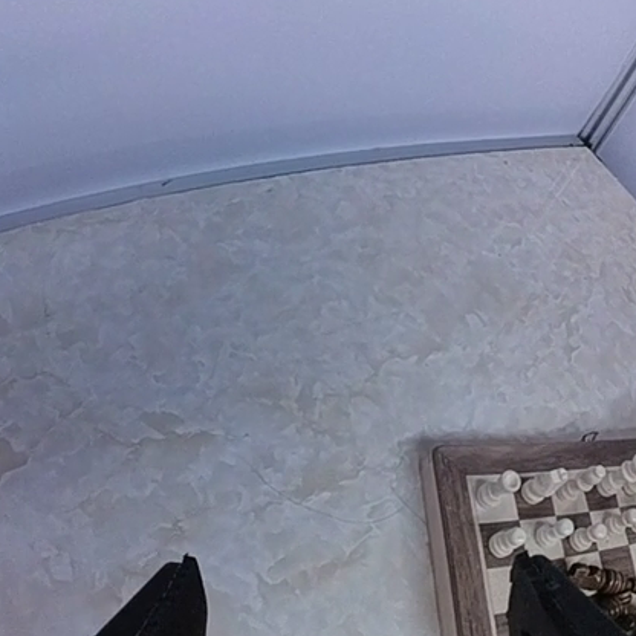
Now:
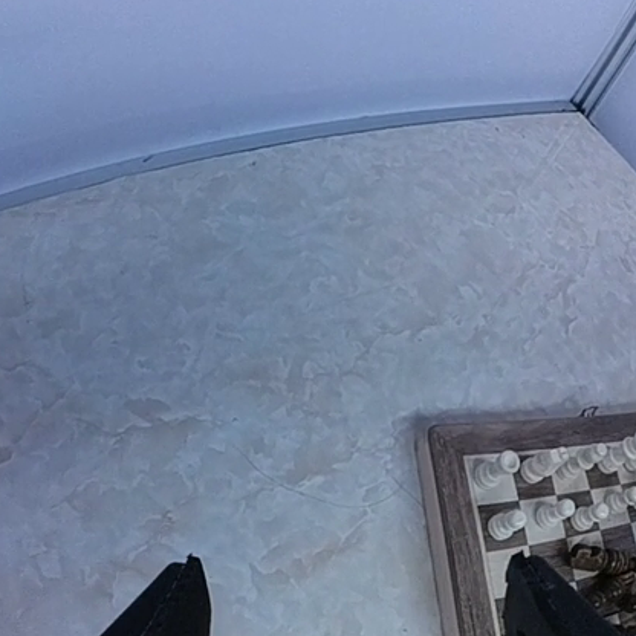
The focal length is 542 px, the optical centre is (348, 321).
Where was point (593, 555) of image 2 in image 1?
[591, 574]
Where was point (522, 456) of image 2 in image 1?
[523, 477]
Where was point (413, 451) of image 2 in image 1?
[417, 471]
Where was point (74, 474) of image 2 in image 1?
[88, 481]
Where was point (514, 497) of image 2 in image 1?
[514, 517]
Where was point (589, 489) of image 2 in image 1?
[588, 511]
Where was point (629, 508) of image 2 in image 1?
[627, 530]
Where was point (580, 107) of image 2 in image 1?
[587, 142]
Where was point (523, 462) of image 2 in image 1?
[524, 483]
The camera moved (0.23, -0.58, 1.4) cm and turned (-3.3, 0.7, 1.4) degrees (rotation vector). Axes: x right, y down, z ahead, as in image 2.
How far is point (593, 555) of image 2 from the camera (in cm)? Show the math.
Same point in image 1: (591, 574)
Lens distortion: too large to triangulate
Depth ≈ 29.4 cm
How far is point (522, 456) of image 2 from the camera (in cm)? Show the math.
Same point in image 1: (523, 477)
Lens distortion: too large to triangulate
Depth ≈ 33.5 cm
